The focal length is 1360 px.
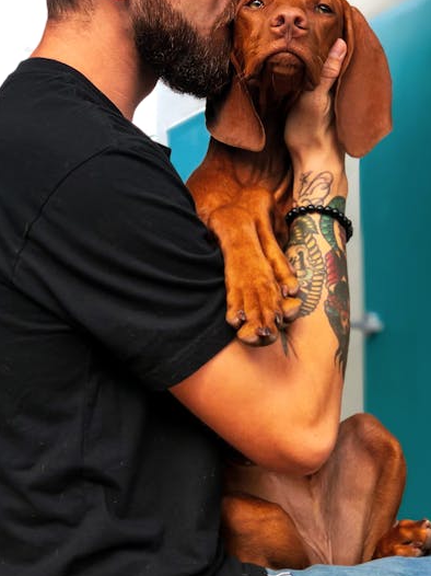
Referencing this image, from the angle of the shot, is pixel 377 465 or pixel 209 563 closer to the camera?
pixel 209 563

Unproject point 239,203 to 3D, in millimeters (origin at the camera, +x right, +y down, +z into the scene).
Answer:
(33, -118, 1904)

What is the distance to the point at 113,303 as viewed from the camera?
1500 mm

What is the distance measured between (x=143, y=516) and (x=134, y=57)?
60cm

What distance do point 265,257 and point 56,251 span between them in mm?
331

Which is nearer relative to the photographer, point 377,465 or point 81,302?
point 81,302

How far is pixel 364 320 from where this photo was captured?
4.97m

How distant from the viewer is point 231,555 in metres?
1.72

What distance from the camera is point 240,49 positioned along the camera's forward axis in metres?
1.90

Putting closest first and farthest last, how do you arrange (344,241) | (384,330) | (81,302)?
(81,302) < (344,241) < (384,330)

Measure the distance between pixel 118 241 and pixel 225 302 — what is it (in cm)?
16

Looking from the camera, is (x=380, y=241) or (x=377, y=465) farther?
(x=380, y=241)

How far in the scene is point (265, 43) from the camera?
6.11 feet

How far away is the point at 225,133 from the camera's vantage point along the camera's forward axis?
6.38 ft

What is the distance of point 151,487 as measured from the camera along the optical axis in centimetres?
156

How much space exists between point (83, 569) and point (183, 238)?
0.39 meters

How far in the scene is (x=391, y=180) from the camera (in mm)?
4840

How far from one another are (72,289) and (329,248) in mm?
428

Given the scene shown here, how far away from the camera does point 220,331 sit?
1549 mm

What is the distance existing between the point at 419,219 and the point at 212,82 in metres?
2.84

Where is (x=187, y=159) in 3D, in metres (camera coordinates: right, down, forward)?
(-0.10, -0.44, 4.67)

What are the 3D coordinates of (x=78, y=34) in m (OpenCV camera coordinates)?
(-0.18, -0.32, 1.76)

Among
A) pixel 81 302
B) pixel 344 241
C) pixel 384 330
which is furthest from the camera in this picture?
pixel 384 330
